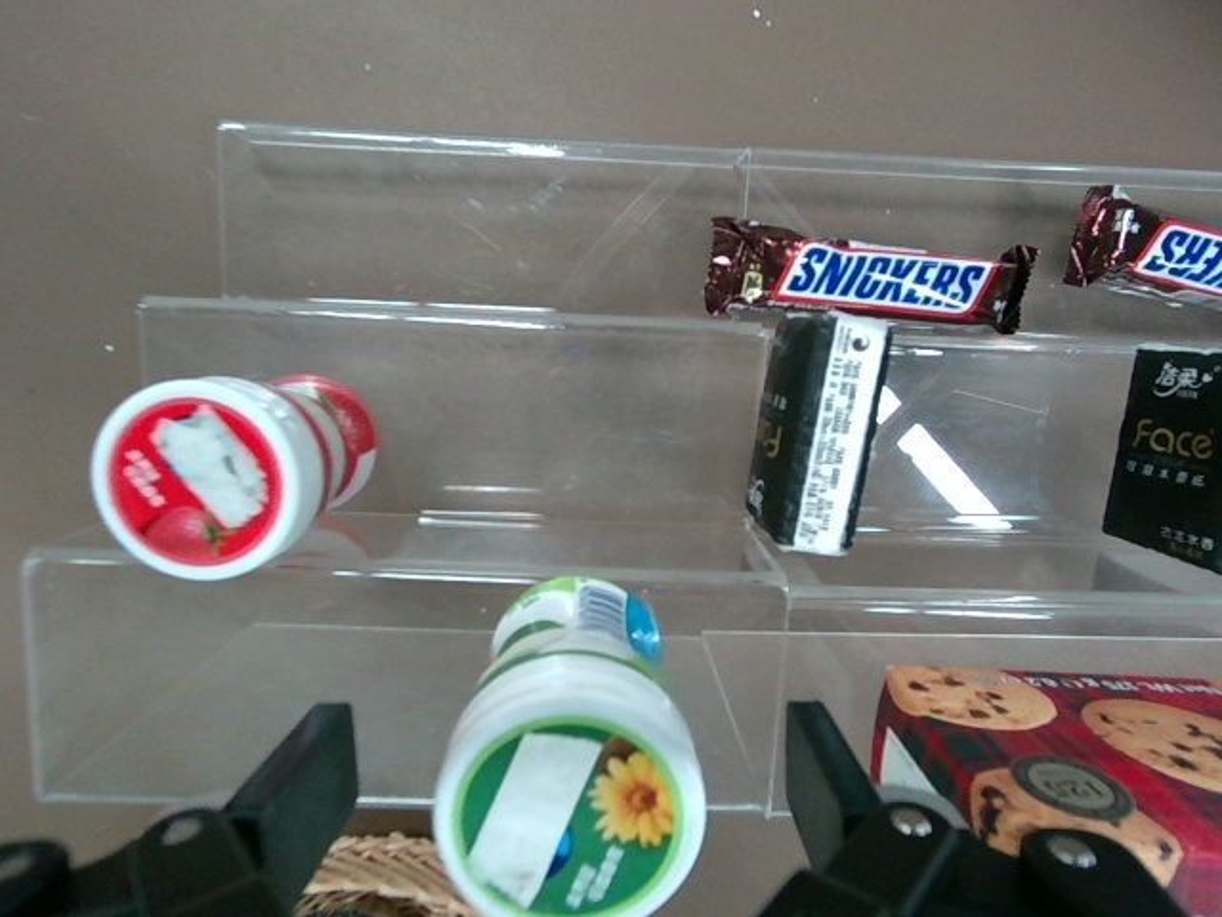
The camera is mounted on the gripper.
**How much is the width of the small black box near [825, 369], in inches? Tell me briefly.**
Approximately 1.6 inches.

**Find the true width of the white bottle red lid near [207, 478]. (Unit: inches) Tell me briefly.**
Around 2.1 inches across.

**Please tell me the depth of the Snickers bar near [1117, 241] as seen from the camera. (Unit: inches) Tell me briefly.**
It's roughly 13.0 inches from the lens.

